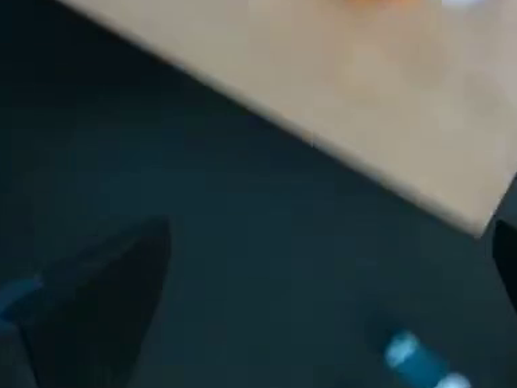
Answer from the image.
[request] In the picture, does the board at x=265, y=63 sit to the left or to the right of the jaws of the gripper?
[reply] left
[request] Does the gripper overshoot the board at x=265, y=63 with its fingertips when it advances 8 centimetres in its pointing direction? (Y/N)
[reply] N
